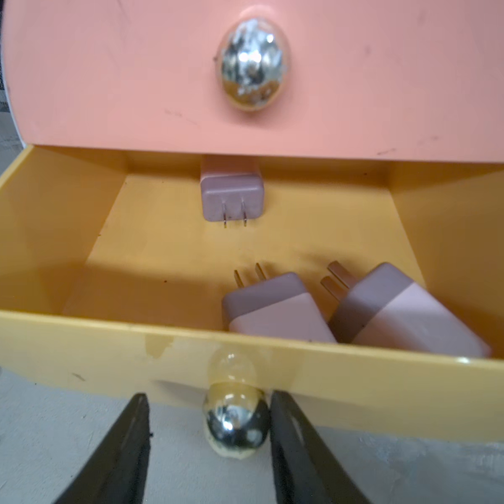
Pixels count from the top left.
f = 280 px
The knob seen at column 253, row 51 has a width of 2 centimetres.
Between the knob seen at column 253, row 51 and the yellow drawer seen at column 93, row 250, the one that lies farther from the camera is the yellow drawer.
